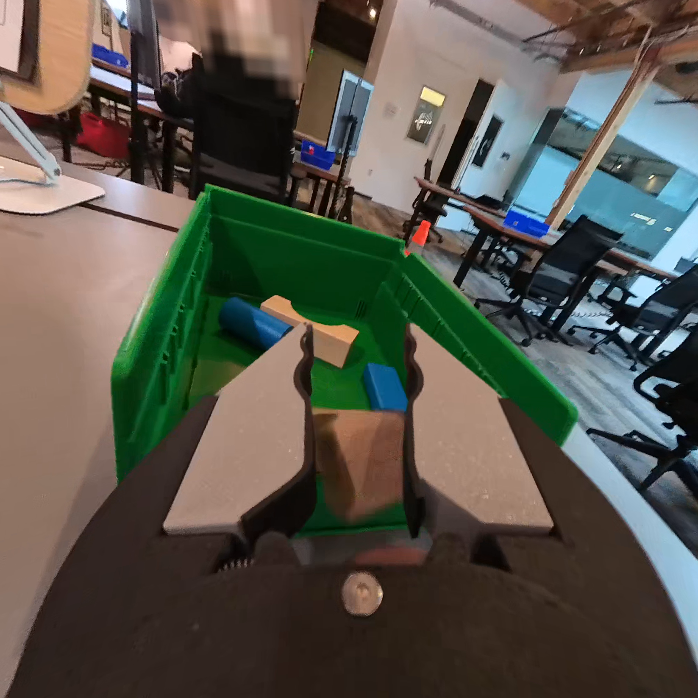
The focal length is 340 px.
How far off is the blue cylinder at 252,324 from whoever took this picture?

Estimated at 298 mm.

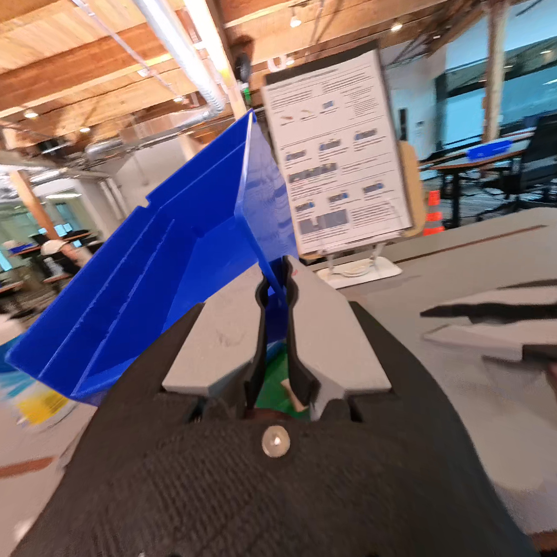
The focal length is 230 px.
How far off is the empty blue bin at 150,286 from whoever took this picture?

Estimated at 279 mm.

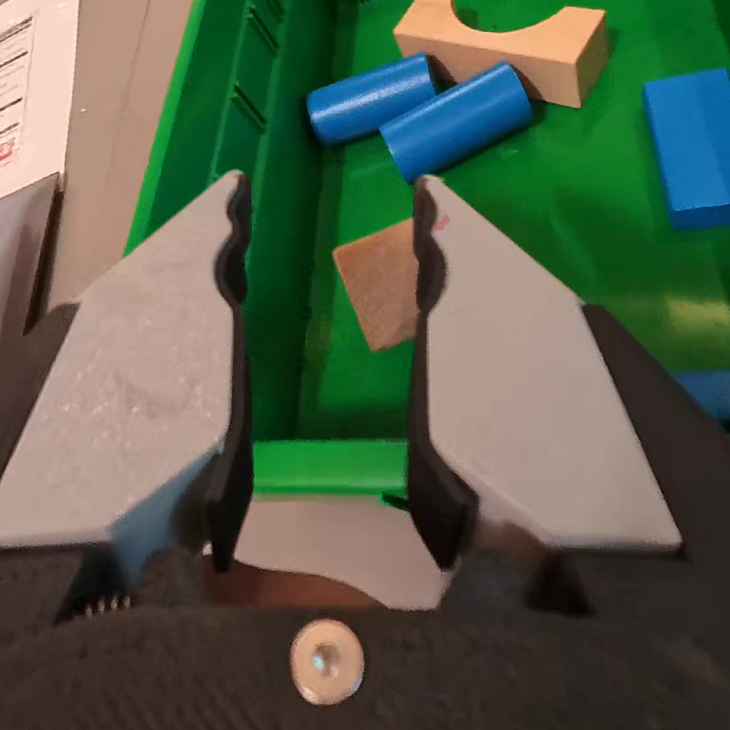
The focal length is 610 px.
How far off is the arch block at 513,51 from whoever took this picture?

Estimated at 240 mm.

